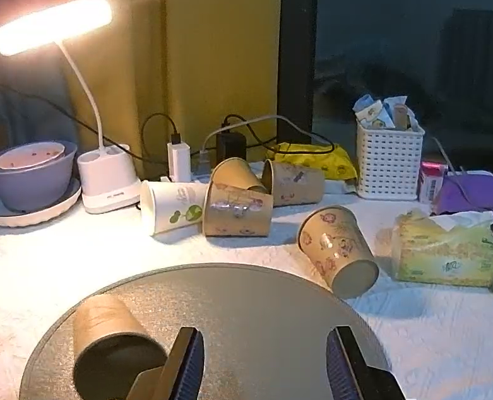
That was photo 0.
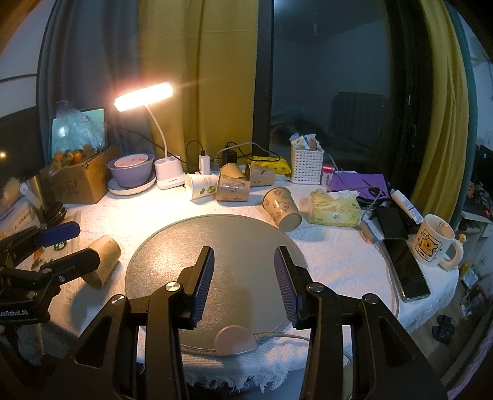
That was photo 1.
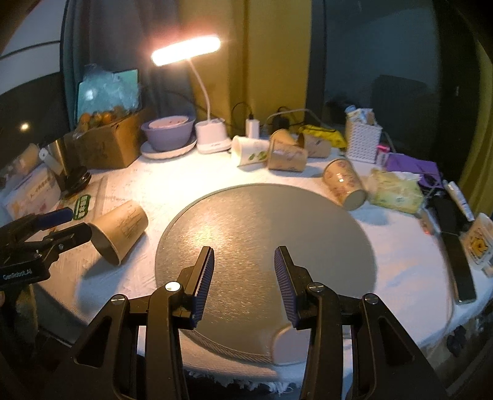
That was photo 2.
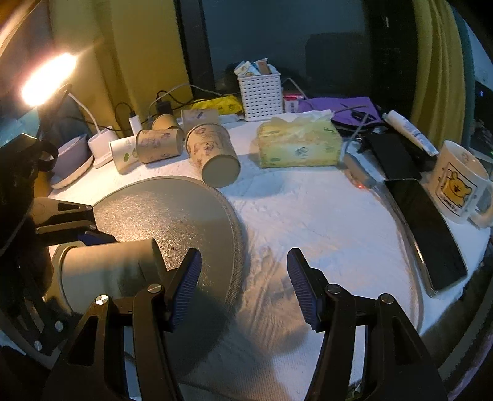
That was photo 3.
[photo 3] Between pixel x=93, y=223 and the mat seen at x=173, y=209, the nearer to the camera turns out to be pixel x=93, y=223.
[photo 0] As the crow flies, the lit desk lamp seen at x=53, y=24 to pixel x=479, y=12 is 32.0in.
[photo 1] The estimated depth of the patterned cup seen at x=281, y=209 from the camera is 14.9in.
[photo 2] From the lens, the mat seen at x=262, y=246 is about 10.1in away.
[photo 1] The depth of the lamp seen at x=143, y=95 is 14.3in.
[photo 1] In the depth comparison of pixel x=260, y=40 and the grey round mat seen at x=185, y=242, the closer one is the grey round mat seen at x=185, y=242.
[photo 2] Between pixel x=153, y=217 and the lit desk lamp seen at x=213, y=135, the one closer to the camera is pixel x=153, y=217.
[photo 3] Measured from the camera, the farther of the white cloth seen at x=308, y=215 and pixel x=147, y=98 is pixel x=147, y=98.
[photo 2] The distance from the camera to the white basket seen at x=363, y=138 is 17.5in.
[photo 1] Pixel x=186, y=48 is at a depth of 16.4in.
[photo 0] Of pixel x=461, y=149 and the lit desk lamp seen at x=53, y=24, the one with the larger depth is pixel x=461, y=149.
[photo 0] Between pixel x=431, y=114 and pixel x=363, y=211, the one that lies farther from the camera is pixel x=431, y=114.
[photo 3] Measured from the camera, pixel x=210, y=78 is 18.5in away.
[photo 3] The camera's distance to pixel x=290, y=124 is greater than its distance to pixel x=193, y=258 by 5.5in.
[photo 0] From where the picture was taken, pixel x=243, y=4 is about 21.3in away.
